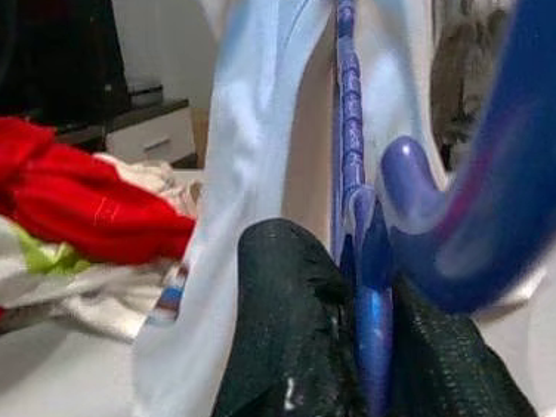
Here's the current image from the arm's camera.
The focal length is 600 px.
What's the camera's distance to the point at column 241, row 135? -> about 23.1 cm
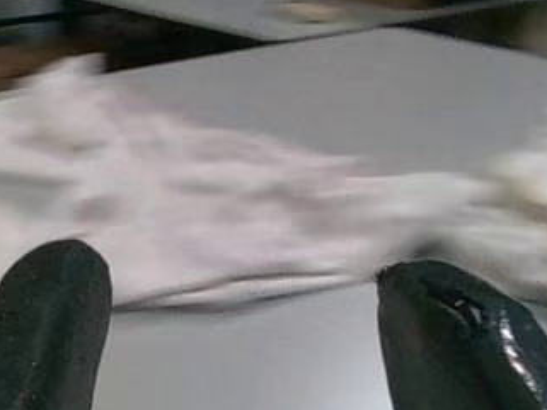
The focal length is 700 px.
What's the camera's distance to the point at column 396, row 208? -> about 43.7 cm
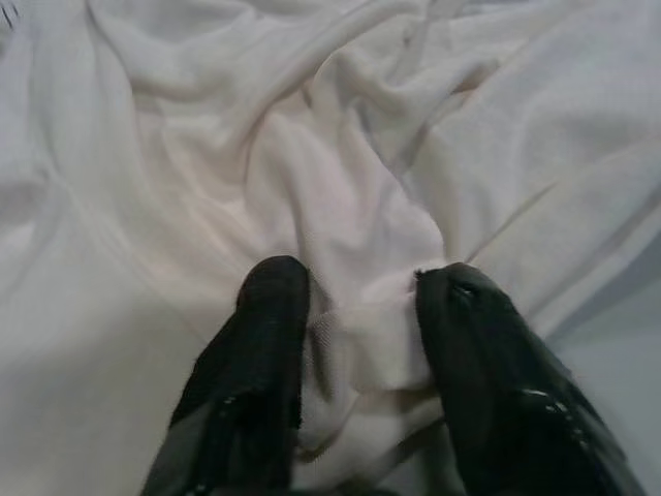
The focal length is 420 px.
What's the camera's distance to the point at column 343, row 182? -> about 11.3 cm
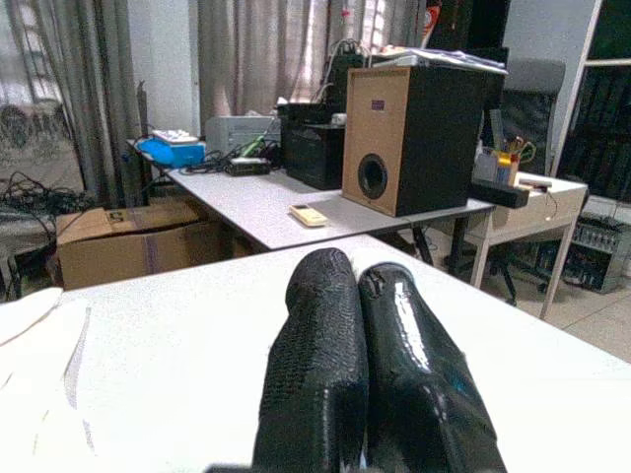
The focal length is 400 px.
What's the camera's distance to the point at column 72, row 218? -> about 129.6 cm
